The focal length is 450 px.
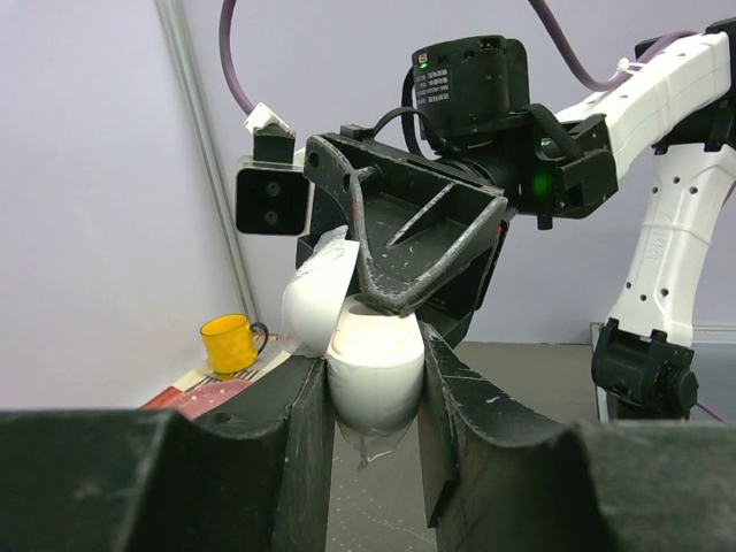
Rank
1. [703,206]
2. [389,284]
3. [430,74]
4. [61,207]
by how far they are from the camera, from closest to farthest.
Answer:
[389,284] → [430,74] → [703,206] → [61,207]

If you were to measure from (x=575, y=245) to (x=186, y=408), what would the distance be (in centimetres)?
68.8

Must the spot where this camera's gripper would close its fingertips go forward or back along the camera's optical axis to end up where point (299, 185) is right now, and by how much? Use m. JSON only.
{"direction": "forward", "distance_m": 0.111}

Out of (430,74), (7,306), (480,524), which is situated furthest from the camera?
(7,306)

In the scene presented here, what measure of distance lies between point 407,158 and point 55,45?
74.1 cm

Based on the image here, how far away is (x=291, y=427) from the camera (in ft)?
0.229

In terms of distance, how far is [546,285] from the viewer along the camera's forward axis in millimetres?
785

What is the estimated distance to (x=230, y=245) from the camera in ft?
3.269

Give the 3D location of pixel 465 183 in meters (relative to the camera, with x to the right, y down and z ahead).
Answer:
(0.039, -0.040, 0.194)

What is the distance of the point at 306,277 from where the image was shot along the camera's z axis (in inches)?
4.53

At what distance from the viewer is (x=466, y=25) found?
69.3 cm

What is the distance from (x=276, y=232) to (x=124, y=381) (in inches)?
25.86

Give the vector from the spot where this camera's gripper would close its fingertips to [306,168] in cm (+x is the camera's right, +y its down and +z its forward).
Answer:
(-3.5, -7.3, 7.4)

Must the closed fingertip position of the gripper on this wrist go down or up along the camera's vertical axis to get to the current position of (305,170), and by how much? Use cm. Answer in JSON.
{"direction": "up", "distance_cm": 7.2}

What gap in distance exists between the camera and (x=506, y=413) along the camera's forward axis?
0.079 meters

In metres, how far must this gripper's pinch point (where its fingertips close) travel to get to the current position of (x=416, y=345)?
0.034

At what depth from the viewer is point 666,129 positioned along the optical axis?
0.360 m

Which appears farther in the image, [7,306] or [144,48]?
[144,48]

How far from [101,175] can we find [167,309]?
0.875ft

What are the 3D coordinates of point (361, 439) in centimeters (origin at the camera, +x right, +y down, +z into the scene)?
(-0.3, 4.2, 11.5)

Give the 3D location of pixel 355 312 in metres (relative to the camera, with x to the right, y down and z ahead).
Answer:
(-0.005, 0.010, 0.132)

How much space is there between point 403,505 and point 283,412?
46.9cm

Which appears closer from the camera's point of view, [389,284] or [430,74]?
[389,284]

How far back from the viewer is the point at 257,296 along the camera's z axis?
3.437 feet

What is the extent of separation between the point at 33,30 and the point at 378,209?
0.744 meters

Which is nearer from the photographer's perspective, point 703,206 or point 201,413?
point 703,206

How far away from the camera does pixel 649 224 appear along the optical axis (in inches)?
17.59
